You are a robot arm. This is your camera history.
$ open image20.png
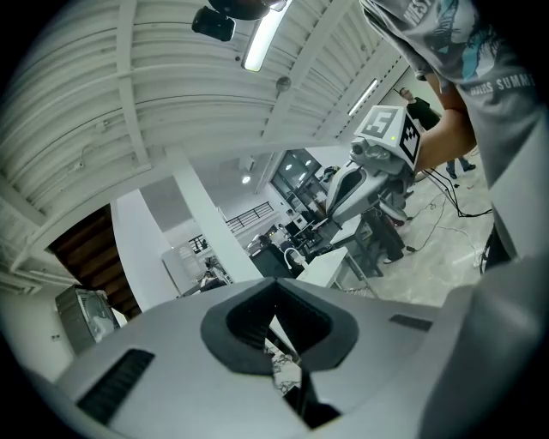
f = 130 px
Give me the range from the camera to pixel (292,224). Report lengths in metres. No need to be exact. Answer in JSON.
{"estimate_m": 4.5}
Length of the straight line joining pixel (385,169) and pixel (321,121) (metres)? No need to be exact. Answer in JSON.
{"estimate_m": 3.7}
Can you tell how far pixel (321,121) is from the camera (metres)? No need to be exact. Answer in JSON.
{"estimate_m": 2.7}
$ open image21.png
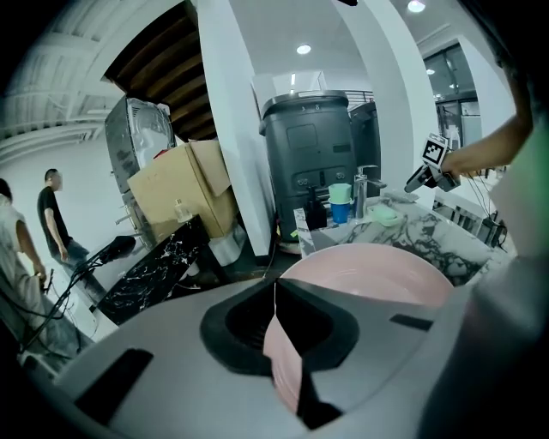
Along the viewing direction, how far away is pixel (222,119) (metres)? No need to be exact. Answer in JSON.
{"estimate_m": 0.5}
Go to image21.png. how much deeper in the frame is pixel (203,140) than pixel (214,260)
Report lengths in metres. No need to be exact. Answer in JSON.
{"estimate_m": 1.3}
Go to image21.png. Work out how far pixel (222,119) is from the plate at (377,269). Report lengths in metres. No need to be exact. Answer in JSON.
{"estimate_m": 0.8}
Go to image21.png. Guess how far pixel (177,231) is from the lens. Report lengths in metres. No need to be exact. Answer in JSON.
{"estimate_m": 0.4}
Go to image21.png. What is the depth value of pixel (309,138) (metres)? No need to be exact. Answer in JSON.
{"estimate_m": 0.6}
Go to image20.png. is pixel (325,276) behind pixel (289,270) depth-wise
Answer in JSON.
{"estimate": false}
